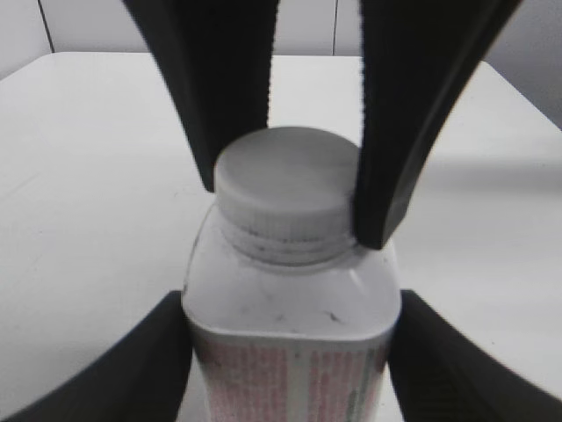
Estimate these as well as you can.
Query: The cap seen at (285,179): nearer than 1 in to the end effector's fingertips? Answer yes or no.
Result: No.
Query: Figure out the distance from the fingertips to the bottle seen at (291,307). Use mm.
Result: roughly 25 mm
